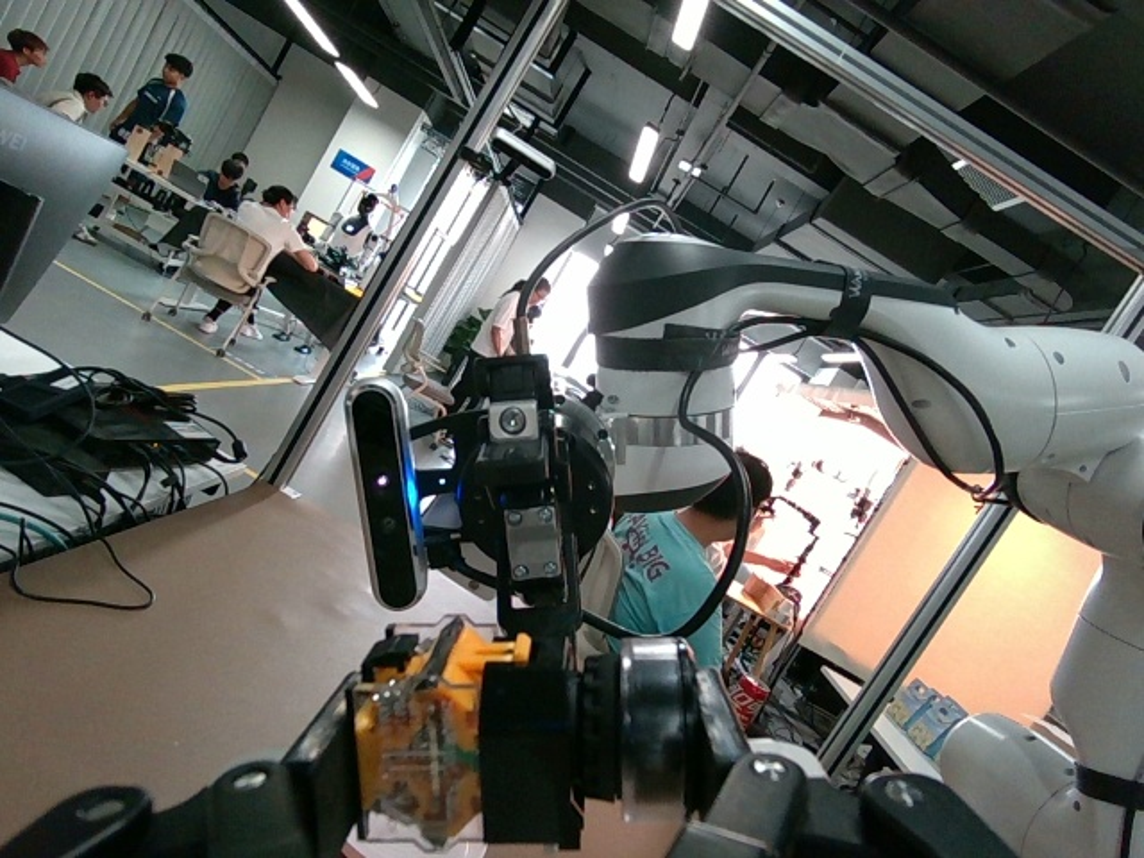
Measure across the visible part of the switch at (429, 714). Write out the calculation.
Actual span ≈ 3.9 cm
Opposite edges: (397, 819), (459, 618)
Span in pixels = √((459 - 397)² + (819 - 618)²) = 210 px
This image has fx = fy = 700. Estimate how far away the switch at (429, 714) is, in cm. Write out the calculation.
Depth = focal length · actual span / span in pixels = 700 · 3.9 / 210 = 13.0 cm
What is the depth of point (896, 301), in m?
0.450
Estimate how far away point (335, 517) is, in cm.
131.4
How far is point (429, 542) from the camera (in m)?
0.308
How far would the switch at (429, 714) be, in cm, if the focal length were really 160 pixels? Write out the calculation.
Depth = focal length · actual span / span in pixels = 160 · 3.9 / 210 = 3.0 cm
